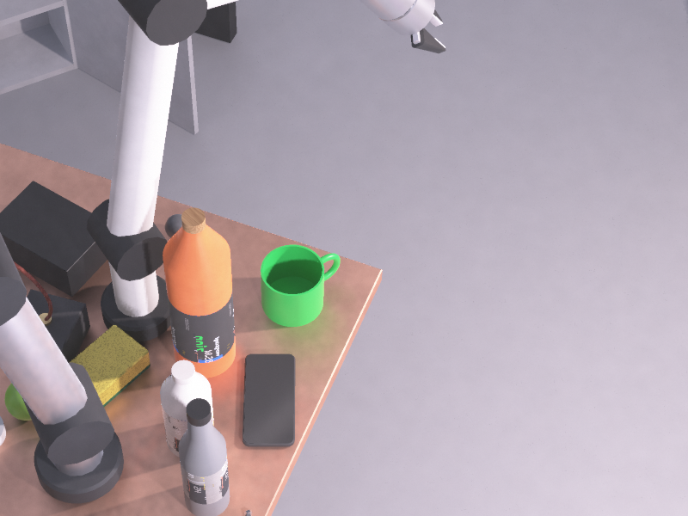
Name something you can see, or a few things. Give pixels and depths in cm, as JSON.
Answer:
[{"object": "sponge", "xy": [113, 362], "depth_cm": 197.9}, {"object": "mug", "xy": [294, 284], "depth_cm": 211.2}]

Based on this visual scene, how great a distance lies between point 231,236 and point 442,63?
1453 mm

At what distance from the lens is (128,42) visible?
1675mm

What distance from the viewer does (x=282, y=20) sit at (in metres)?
3.56

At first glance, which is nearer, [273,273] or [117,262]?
[117,262]

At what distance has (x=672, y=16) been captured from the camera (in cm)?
361.1

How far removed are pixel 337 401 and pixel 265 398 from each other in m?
0.92

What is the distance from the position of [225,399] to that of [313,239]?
1182 millimetres

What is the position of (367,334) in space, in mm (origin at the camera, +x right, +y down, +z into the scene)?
(50, 161, 2999)

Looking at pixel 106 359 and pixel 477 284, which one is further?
pixel 477 284

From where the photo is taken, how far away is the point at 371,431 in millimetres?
2858

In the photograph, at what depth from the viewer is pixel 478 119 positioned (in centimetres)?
337.7

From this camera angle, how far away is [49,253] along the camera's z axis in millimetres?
2058

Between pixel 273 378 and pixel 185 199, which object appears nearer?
pixel 273 378

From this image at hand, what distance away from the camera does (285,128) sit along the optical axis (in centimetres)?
334.2

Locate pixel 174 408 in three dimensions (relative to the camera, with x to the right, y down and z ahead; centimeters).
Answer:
(-22.0, 19.5, 183.8)

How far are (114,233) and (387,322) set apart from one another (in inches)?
47.50

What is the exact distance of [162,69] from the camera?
1.69m
